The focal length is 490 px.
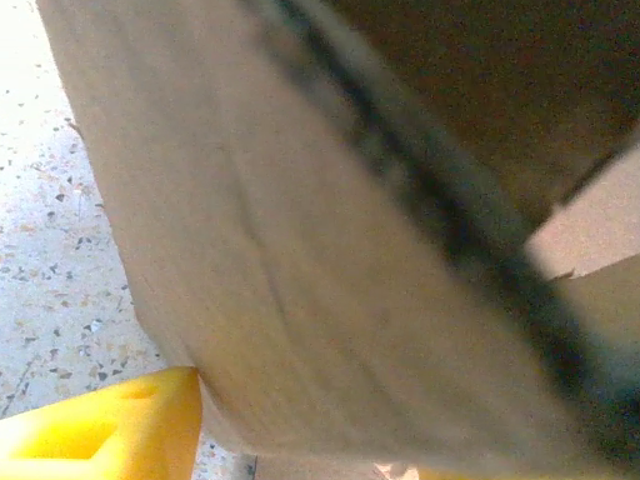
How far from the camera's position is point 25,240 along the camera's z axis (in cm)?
15.5

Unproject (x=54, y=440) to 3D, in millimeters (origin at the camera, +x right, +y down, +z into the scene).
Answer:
(-37, 28, 68)

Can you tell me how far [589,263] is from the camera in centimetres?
23.5

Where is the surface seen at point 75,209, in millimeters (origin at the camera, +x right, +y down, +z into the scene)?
(-84, -11, 163)

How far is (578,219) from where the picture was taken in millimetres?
242

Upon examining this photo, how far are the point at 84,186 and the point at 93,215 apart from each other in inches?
0.44

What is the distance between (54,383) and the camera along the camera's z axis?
5.75 inches

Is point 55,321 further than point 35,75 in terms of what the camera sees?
No

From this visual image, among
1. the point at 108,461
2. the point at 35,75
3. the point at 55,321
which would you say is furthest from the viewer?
the point at 35,75

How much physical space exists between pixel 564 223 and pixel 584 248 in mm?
15

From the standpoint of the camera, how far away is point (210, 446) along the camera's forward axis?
0.156 m

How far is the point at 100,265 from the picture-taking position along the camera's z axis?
0.161m

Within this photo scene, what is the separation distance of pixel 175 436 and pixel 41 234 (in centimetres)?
10.9

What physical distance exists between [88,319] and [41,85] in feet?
0.292

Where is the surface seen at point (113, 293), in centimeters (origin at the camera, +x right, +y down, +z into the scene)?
(-6.9, 1.8, 15.9)

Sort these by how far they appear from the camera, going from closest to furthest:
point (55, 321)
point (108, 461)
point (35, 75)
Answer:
point (108, 461) → point (55, 321) → point (35, 75)

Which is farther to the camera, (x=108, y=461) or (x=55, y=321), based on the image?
(x=55, y=321)

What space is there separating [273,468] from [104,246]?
92 mm

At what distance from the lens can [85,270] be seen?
0.520 feet

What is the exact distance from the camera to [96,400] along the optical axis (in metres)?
0.074

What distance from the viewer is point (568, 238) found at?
23.7 cm

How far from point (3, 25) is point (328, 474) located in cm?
20.1
